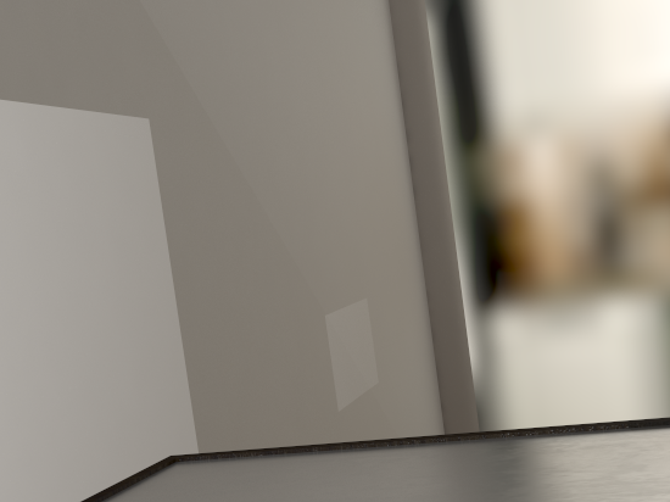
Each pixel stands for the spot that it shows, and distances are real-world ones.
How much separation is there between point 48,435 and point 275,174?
134 centimetres

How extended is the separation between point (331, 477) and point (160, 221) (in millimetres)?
1441

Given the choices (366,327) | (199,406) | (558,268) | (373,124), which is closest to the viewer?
(199,406)

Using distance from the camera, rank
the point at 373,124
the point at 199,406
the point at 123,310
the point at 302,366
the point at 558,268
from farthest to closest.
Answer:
1. the point at 558,268
2. the point at 373,124
3. the point at 302,366
4. the point at 199,406
5. the point at 123,310

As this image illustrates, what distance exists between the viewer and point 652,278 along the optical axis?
4253mm

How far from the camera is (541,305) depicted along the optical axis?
14.4ft

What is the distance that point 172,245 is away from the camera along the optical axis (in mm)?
2372

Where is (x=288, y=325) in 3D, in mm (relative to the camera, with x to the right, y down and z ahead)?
(-129, 207, 2974)

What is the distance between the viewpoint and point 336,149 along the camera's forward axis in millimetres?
3601

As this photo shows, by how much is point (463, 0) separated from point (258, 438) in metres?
2.40

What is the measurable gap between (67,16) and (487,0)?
104 inches

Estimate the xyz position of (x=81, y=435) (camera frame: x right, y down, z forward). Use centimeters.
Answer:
(-45, 33, 194)

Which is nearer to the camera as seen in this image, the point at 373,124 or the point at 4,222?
the point at 4,222

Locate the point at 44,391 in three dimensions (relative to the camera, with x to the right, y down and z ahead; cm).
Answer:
(-49, 24, 185)

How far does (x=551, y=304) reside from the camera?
14.4 ft

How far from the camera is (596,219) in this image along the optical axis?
14.1 ft

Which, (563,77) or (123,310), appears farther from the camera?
(563,77)

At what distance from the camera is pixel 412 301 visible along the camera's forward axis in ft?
14.1

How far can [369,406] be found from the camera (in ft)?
11.8

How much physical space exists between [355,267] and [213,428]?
4.20 feet

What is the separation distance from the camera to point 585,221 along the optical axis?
14.2 feet

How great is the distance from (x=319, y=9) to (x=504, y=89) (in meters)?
1.09

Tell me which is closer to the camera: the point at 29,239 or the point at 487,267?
the point at 29,239
